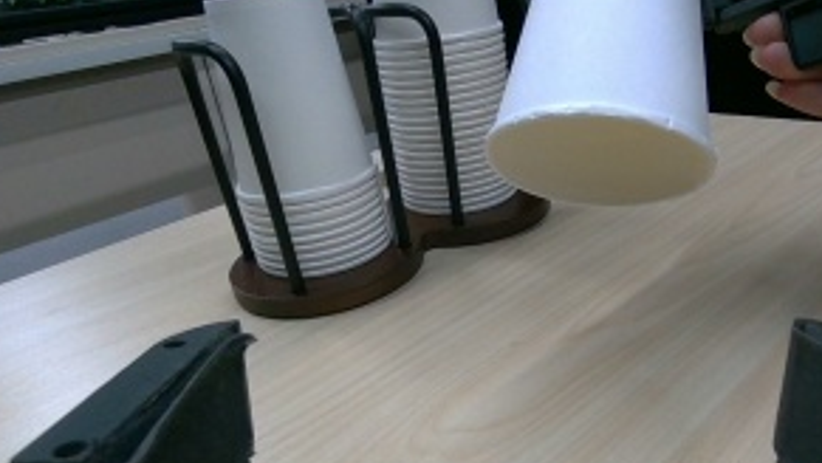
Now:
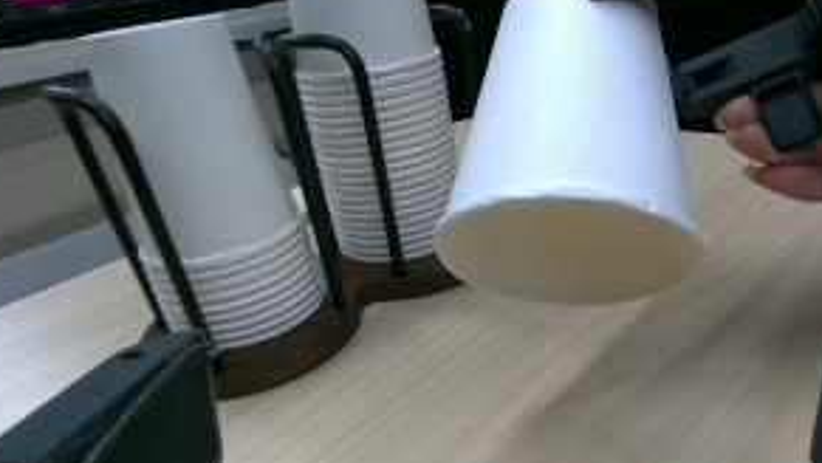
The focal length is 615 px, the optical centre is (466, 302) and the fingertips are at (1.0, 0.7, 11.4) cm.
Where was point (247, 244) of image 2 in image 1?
[331, 183]
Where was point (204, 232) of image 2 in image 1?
[296, 170]
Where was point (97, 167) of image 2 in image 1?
[205, 114]
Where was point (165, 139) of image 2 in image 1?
[270, 87]
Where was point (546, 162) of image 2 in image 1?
[583, 83]
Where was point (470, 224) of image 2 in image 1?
[517, 136]
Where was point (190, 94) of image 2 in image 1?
[293, 50]
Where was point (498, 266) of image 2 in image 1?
[541, 175]
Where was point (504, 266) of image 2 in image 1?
[546, 175]
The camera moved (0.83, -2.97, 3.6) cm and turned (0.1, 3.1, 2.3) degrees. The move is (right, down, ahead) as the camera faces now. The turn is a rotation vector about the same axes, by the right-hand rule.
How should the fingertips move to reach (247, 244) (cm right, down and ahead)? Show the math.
In image 1: (331, 183)
Lens distortion: small
With the camera's turn undone = (331, 183) rotated by (-0.1, -3.1, -2.3) degrees = (291, 189)
Parallax in y = 189 - 244 = -55 px
Pixels from centre = 189 - 302 = -113 px
Depth = (focal length · move down - pixels from centre · move ahead) / parallax = (615 · (-2.97) - (-113) · 3.6) / (-55) = (-1826.55 - (-406.8)) / (-55) = -1419.75 / (-55) = 25.8 cm
Right of the camera = (x - centre x) · depth / focal length = (247 - 466) · 25.8 / 615 = -9.2 cm
Down from the camera = (y - centre y) · depth / focal length = (244 - 302) · 25.8 / 615 = -2.4 cm
Offset = (right, down, depth) - fingertips = (-9.2, -2.4, 25.8) - (1.0, 0.7, 11.4) = (-10.2, -3.1, 14.4) cm
Between the fingers? no
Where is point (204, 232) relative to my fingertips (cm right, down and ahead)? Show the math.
In image 1: (296, 170)
Lens distortion: small
With the camera's turn undone = (296, 170) rotated by (-0.1, -3.1, -2.3) degrees = (254, 177)
Parallax in y = 177 - 232 = -55 px
Pixels from centre = 177 - 302 = -125 px
Depth = (focal length · move down - pixels from centre · move ahead) / parallax = (615 · (-2.97) - (-125) · 3.6) / (-55) = (-1826.55 - (-450)) / (-55) = -1376.55 / (-55) = 25.0 cm
Right of the camera = (x - centre x) · depth / focal length = (204 - 466) · 25.0 / 615 = -10.7 cm
Down from the camera = (y - centre y) · depth / focal length = (232 - 302) · 25.0 / 615 = -2.8 cm
Offset = (right, down, depth) - fingertips = (-10.7, -2.8, 25.0) - (1.0, 0.7, 11.4) = (-11.7, -3.5, 13.6) cm
Between the fingers? no
